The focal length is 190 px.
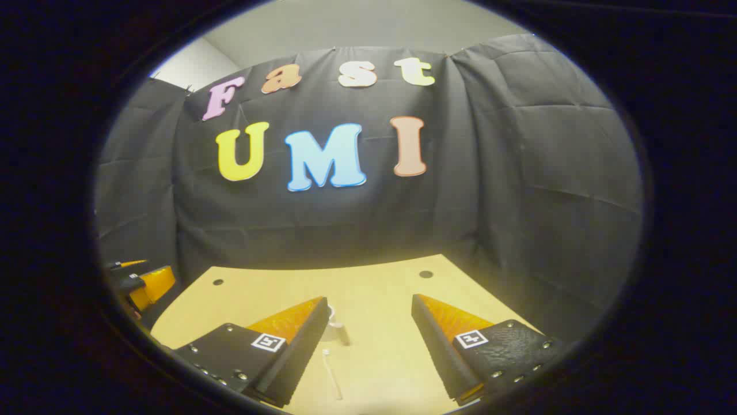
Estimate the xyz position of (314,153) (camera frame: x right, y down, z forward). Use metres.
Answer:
(-0.241, -0.294, 0.749)

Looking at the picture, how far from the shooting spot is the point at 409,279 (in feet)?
2.031

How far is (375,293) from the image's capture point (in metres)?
0.552

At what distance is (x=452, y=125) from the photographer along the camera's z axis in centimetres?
78.0

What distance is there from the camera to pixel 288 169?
0.759m

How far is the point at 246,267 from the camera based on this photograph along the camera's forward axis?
809 mm

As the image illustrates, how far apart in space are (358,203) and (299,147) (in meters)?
0.398

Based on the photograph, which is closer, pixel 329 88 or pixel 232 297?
pixel 232 297

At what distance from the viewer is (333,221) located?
2.731 ft

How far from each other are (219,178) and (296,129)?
1.626 ft

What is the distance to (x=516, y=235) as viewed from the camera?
567mm

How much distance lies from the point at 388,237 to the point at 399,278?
29.0 centimetres

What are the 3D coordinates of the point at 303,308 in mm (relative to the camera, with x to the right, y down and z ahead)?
(-47, 78, 110)

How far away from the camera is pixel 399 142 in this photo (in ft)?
2.619

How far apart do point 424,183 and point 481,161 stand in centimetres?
32.9

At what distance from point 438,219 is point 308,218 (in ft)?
2.120

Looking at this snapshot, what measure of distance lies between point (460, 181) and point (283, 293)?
0.951 m

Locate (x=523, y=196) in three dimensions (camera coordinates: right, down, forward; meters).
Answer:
(0.602, -0.068, 0.538)

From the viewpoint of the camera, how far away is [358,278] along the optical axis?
653 millimetres

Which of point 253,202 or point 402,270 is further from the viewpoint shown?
point 253,202

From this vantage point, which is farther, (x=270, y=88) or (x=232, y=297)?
(x=270, y=88)
